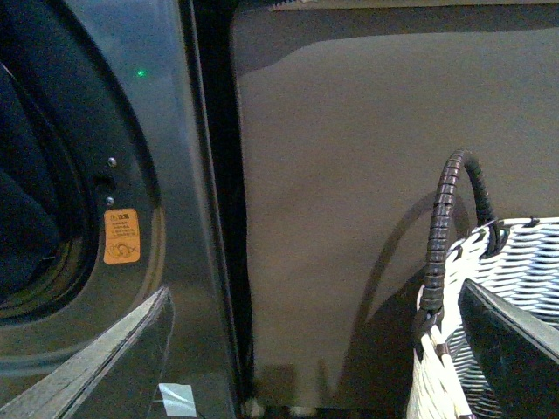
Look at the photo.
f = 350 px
**Question:** from the fingertips, is the dark handle at x=441, y=227 under 0.06 m away
**Answer:** nope

**Question:** from the fingertips, is the washing machine at x=175, y=175 under 0.3 m away
**Answer:** yep

**Question:** from the fingertips, is the striped woven basket at x=489, y=350 under 0.03 m away
**Answer:** nope

